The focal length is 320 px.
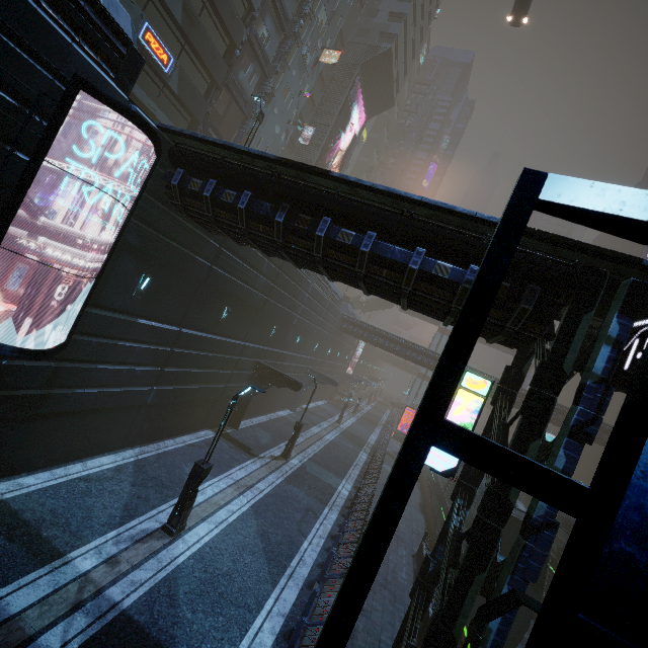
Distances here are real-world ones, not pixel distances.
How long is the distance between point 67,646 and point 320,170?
39.7 ft

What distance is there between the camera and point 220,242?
14.6 metres

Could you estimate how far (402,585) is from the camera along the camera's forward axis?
13805mm

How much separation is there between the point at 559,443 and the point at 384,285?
537cm

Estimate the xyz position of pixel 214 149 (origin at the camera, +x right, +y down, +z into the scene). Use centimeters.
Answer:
(-344, -547, 1015)

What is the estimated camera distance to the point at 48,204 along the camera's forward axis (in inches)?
323

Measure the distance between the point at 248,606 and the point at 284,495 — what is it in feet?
23.3

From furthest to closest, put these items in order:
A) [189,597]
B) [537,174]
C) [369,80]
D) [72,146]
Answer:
[369,80] → [189,597] → [72,146] → [537,174]

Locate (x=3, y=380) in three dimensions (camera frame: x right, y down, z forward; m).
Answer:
(-8.75, 1.54, 8.85)

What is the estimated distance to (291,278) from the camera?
22.7 meters

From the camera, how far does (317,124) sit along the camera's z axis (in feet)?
137

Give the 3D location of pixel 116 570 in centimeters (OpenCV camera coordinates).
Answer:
(-567, 675, 888)

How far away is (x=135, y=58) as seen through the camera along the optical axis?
9.03 meters

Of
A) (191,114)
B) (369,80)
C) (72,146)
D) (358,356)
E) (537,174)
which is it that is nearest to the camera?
(537,174)

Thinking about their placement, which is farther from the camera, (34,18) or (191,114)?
(191,114)

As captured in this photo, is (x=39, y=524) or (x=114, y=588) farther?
(x=39, y=524)

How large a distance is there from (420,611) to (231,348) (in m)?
14.4

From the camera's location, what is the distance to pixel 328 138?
240 feet

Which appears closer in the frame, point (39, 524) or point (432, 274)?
point (432, 274)

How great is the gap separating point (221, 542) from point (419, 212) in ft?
41.9

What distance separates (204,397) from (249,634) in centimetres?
1147

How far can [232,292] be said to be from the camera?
661 inches

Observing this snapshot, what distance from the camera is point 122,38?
340 inches
